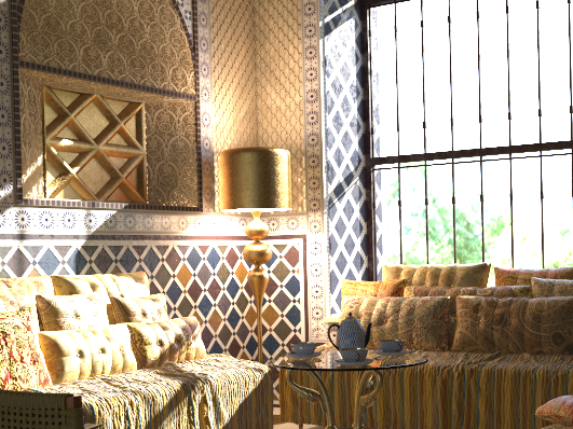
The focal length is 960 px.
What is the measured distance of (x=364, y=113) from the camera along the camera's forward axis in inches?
442

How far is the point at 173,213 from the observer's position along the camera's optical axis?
957cm

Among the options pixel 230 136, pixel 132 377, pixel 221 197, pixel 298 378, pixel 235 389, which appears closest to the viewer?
pixel 132 377

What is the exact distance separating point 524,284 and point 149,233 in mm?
3606

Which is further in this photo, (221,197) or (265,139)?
(265,139)

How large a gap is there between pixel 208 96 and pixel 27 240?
2.95 meters

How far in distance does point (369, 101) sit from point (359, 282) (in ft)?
8.24

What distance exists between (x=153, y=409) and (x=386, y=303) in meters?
2.86

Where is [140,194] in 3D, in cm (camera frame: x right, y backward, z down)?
(-146, -961, -20)

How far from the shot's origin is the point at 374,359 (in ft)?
21.2

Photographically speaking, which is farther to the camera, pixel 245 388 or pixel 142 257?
pixel 142 257

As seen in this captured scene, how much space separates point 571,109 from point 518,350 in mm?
2923

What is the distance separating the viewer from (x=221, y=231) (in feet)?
33.5

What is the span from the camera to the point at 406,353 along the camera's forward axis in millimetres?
6654

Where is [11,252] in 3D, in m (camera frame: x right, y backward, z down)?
(-2.25, -7.82, 0.32)

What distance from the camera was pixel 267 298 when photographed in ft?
35.3

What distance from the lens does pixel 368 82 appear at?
11.2 metres

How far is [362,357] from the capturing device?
6111mm

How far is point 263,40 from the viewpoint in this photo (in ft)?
35.7

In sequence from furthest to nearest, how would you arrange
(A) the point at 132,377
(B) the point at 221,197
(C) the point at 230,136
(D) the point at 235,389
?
(C) the point at 230,136, (B) the point at 221,197, (D) the point at 235,389, (A) the point at 132,377

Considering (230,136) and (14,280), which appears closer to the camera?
(14,280)

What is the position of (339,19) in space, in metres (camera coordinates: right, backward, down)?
(0.59, -10.83, -2.17)

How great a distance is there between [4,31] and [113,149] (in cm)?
173
